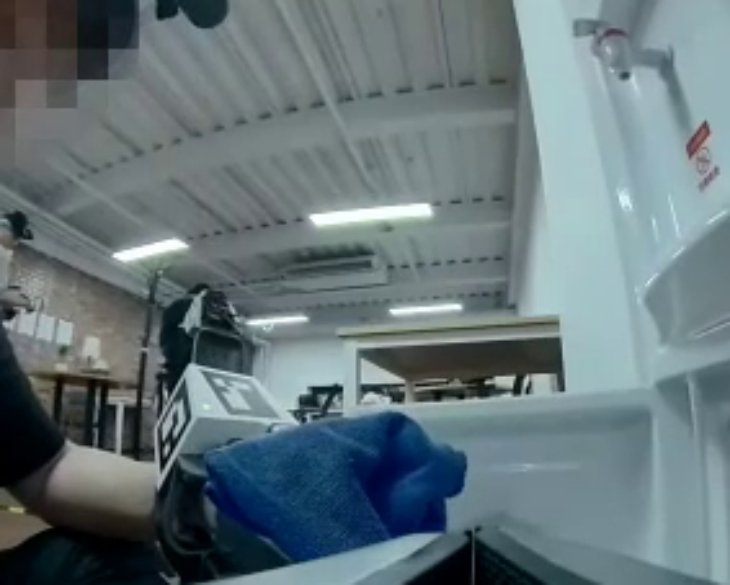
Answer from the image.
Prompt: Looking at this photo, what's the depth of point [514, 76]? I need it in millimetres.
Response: Roughly 2768 millimetres.

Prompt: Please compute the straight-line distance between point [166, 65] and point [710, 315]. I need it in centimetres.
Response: Roughly 377.9 centimetres.

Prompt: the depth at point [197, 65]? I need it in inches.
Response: Roughly 116.3 inches.

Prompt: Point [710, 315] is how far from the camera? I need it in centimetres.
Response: Roughly 15.2 centimetres.

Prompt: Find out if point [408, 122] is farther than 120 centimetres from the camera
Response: Yes.

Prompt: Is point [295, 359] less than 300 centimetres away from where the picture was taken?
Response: No.

